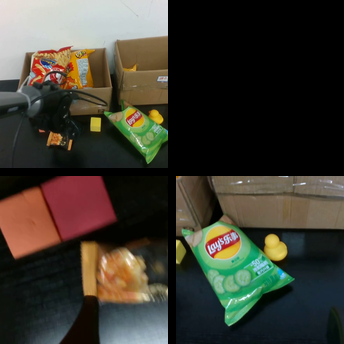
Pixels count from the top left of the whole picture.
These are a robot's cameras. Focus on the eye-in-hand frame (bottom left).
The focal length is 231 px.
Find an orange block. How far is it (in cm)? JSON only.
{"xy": [25, 223], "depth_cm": 16.0}
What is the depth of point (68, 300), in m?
0.202
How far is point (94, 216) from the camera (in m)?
0.154
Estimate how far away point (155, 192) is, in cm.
18.0
